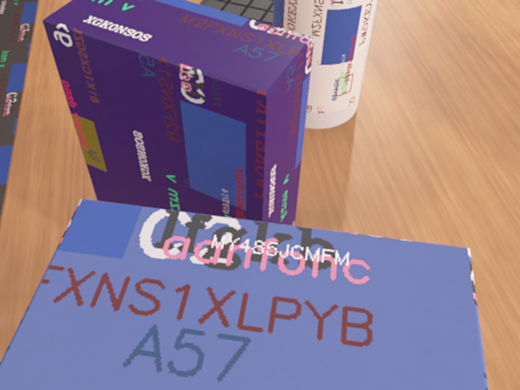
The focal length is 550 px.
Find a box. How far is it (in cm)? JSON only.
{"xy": [185, 105], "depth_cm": 20.0}
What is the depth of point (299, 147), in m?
0.24
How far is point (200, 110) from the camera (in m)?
0.20
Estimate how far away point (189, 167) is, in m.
0.22
